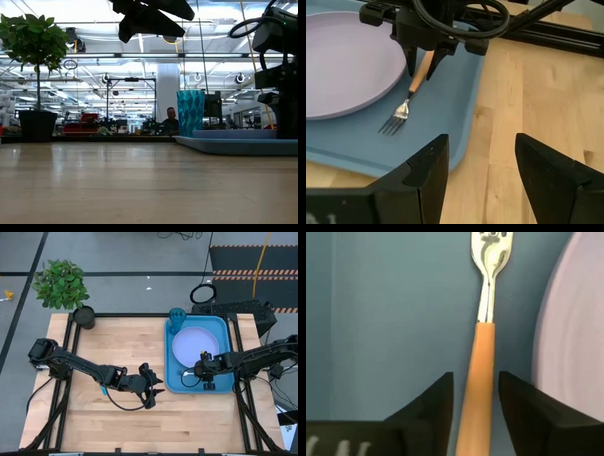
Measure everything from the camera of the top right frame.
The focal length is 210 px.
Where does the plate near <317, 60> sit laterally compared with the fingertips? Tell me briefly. Maybe 10 in left.
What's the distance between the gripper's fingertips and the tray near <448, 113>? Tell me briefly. Around 9 in to the tray near <448, 113>.
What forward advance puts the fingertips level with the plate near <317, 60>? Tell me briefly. About 10 in, forward only.
